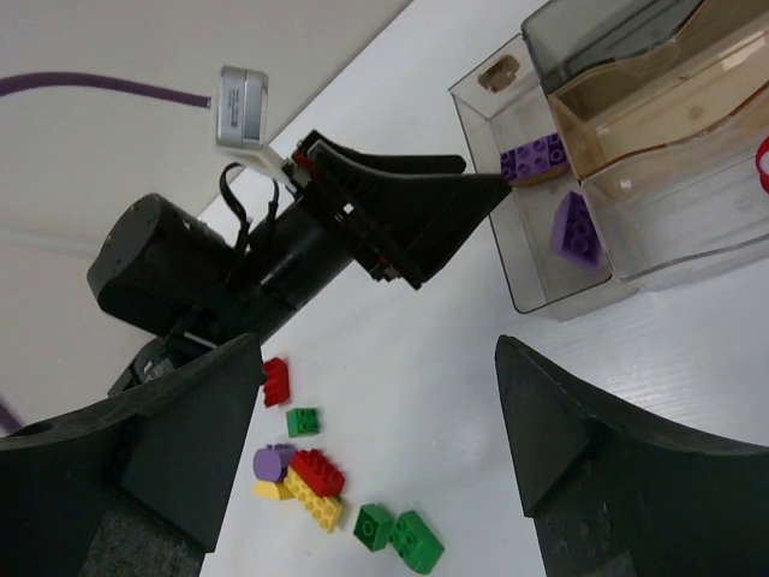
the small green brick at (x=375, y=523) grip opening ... 3.7 cm
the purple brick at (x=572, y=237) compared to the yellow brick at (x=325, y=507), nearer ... the purple brick
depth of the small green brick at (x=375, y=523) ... 46.5 cm
